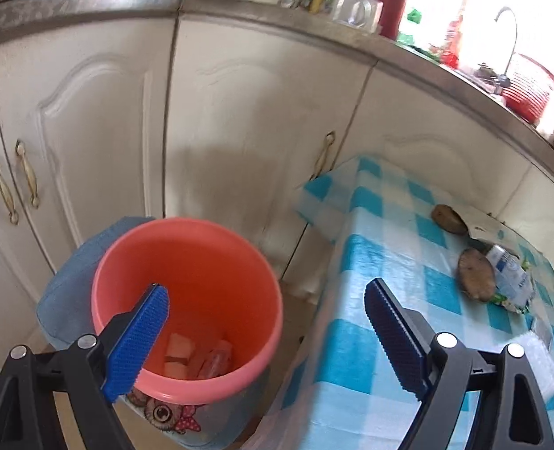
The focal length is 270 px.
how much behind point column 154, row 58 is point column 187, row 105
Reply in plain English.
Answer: Around 109 mm deeper.
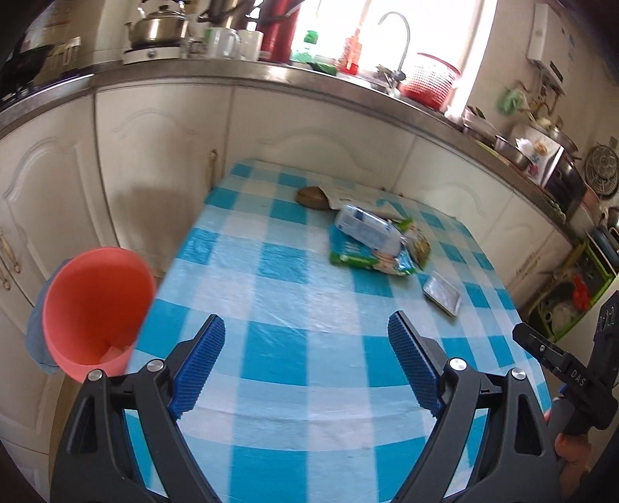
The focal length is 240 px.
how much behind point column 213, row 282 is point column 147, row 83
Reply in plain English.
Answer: Around 114 mm deeper.
